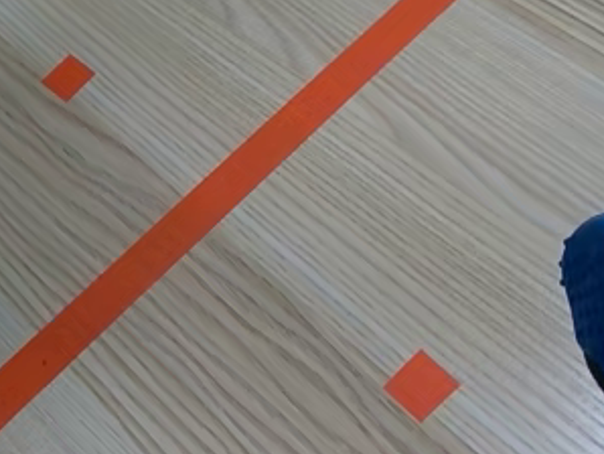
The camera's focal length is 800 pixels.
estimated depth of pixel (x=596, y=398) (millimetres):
283
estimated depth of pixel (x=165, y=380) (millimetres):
307
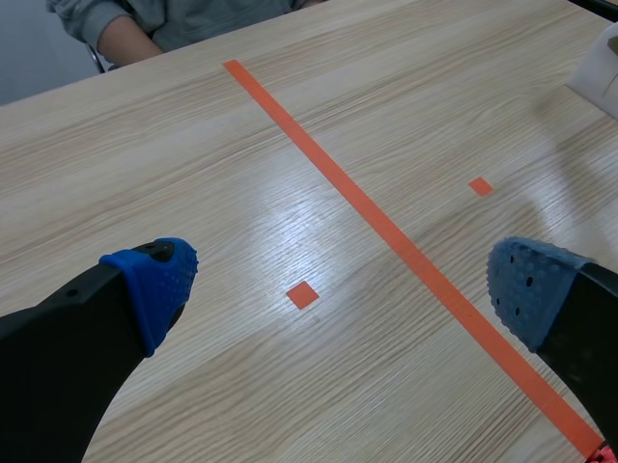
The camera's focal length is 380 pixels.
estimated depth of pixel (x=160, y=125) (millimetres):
421
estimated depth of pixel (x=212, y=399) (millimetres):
269
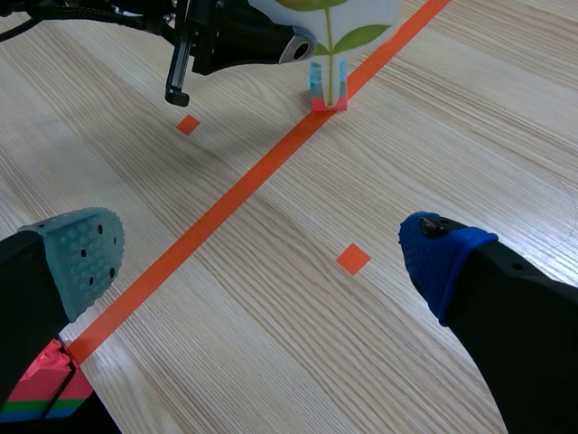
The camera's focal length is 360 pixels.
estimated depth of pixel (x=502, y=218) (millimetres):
283
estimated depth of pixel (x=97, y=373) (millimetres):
274
